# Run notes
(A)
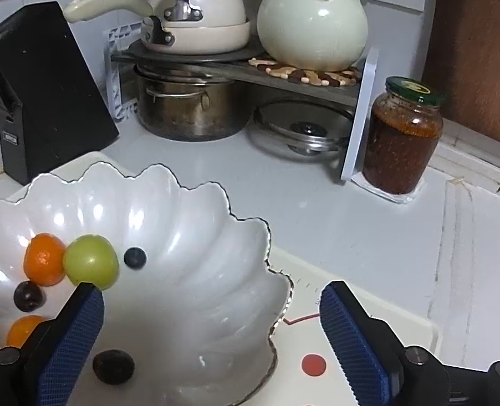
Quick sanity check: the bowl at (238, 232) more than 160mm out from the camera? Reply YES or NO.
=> YES
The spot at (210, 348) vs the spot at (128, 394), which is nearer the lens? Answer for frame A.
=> The spot at (128, 394) sits closer.
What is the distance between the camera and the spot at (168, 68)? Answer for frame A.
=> About 456mm from the camera.
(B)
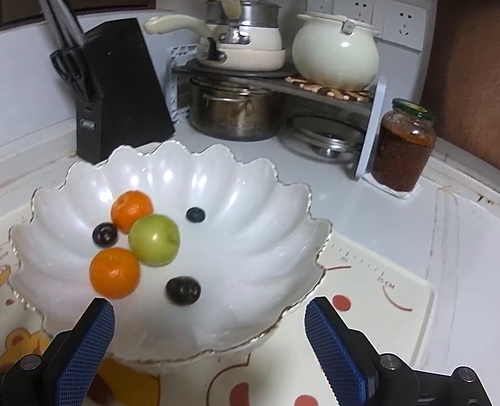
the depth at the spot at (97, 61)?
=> Somewhere near 340mm.
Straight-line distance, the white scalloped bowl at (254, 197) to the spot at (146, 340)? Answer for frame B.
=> It's about 196mm.
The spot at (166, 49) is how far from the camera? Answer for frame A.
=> It's roughly 446mm from the lens.
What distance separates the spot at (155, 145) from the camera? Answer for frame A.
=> The camera is 507mm from the spot at (155, 145).
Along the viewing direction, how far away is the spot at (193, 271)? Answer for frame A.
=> Depth: 299mm.
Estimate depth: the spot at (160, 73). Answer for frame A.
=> Around 464mm.
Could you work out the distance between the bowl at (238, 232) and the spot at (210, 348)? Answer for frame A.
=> Estimated: 97mm.
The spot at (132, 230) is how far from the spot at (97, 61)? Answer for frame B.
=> My estimate is 261mm.
